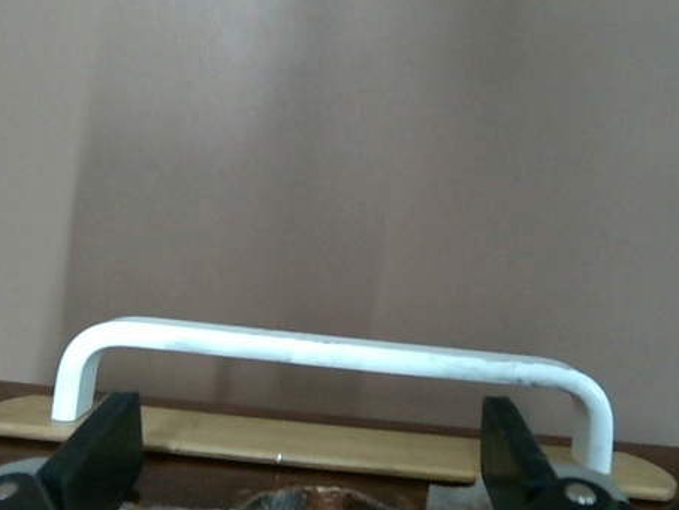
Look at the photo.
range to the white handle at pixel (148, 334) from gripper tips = 0.055 metres.
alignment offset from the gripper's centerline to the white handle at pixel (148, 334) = 0.049 metres to the left / 0.023 metres up.
